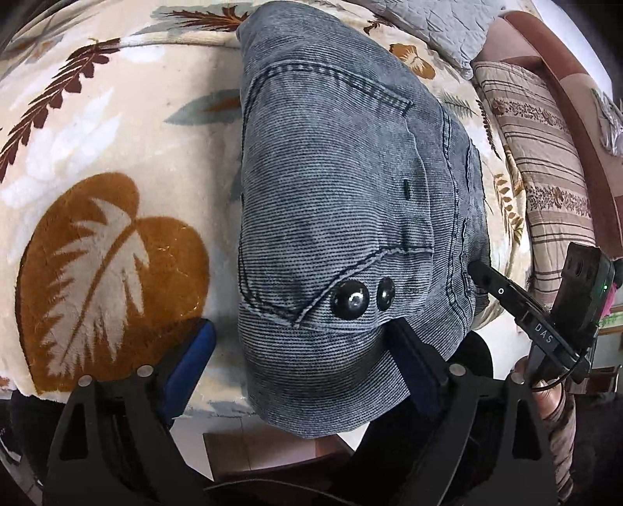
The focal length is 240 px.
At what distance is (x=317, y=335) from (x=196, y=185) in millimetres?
95

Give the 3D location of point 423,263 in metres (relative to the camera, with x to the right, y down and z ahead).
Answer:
(0.060, 0.004, 0.106)

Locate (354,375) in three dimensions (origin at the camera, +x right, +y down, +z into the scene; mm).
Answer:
(23, 51, 90)

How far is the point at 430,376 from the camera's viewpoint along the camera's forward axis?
0.213ft

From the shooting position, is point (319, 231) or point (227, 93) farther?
point (227, 93)

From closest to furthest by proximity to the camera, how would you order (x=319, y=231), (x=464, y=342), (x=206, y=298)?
(x=319, y=231)
(x=206, y=298)
(x=464, y=342)

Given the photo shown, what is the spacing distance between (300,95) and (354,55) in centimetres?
5.0

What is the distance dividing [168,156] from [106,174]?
0.038 metres

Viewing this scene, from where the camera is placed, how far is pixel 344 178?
0.273 feet

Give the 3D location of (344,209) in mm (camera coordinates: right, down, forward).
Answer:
(15, -16, 81)

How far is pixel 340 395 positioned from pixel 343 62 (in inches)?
6.05

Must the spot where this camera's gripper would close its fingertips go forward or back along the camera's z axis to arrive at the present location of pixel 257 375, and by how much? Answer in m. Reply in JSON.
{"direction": "back", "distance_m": 0.040}

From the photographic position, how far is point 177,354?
7.8cm

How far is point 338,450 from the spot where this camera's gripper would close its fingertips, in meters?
0.460

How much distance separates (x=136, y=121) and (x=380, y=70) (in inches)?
5.86

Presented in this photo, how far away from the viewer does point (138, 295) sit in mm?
96

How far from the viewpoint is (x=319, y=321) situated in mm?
79

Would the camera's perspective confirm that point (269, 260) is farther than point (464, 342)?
No

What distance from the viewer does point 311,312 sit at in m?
0.078

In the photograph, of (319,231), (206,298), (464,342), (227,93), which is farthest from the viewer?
(464,342)

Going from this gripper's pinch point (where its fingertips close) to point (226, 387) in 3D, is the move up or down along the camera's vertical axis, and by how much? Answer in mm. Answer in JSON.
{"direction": "down", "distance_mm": 39}

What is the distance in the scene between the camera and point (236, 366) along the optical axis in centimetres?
11.4

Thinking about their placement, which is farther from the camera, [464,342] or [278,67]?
[464,342]

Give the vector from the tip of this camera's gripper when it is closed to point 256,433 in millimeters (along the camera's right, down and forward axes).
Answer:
(-107, 408, 332)

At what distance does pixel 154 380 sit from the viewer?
2.49 inches

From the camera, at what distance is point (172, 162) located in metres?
0.111

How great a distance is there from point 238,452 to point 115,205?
23.98 inches
